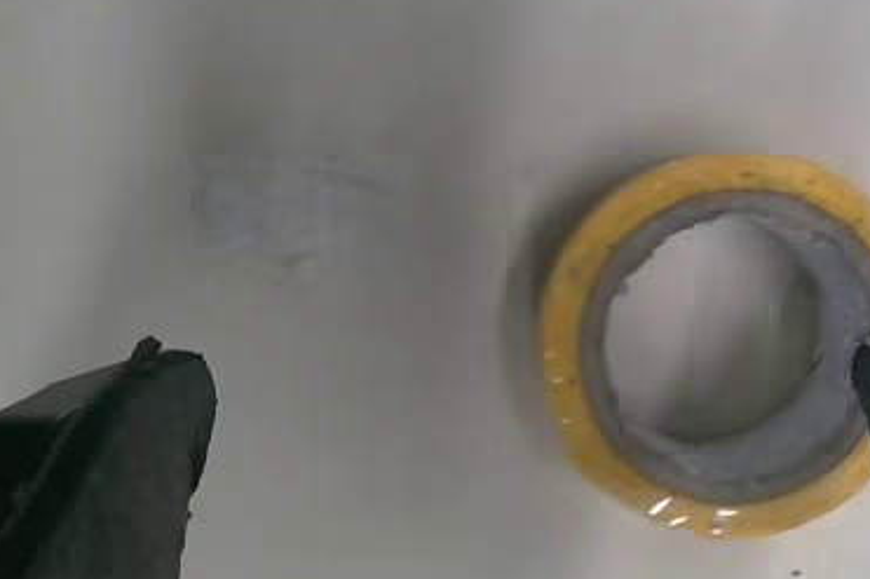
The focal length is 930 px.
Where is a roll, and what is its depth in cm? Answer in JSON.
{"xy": [704, 495], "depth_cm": 12.1}
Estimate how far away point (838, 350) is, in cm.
12.1
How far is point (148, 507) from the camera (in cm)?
7.9
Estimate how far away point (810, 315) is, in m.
0.123
